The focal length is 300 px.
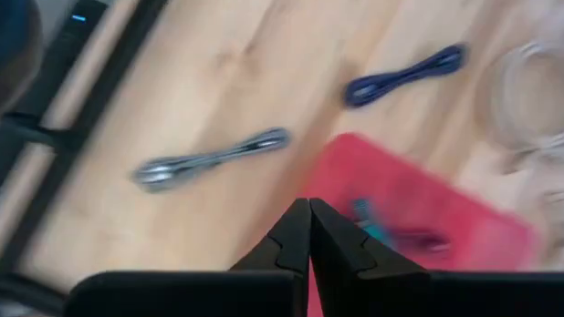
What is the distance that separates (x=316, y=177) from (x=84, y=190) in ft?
0.824

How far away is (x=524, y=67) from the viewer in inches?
14.93

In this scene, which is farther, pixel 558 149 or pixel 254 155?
pixel 558 149

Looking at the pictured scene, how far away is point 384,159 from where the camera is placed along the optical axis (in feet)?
1.168

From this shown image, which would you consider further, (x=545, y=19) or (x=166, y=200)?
(x=545, y=19)

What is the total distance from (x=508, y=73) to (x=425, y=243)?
0.243m

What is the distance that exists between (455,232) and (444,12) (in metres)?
0.276

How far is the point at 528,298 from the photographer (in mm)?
35

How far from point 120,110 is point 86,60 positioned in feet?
0.184

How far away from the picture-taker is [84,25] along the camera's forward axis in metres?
0.301

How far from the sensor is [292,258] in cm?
6.3

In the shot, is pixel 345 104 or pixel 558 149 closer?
pixel 345 104

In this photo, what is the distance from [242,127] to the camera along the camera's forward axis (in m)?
0.331

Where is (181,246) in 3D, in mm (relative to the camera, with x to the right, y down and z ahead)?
(-112, 98, 327)

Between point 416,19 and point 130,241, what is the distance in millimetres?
419

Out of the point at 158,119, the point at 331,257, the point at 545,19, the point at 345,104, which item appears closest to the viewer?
the point at 331,257

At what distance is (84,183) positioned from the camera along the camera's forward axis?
310 millimetres

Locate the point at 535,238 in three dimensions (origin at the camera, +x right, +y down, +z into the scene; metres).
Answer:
(0.342, 0.108, 0.392)

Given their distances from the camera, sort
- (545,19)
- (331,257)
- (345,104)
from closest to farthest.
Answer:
(331,257)
(345,104)
(545,19)

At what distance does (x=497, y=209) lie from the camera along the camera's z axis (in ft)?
1.252

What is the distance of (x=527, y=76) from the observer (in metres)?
0.380

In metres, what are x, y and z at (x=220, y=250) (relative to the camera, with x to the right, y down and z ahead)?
(-0.070, 0.104, 0.334)

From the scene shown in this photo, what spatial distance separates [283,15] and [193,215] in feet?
0.804
